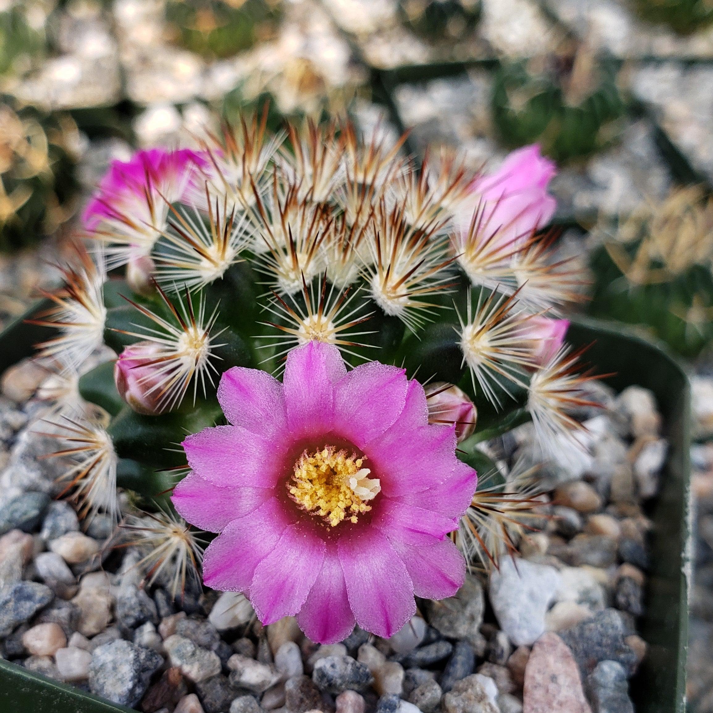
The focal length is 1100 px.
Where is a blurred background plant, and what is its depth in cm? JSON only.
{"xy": [558, 102], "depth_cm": 26.7}
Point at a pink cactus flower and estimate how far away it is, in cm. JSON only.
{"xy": [329, 494], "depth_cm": 10.8}
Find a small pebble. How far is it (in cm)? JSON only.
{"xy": [522, 598], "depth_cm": 13.6}
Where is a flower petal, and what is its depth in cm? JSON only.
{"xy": [375, 582], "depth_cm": 10.7}
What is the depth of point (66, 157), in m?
0.221
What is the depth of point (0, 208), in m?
0.206
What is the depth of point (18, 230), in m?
0.216
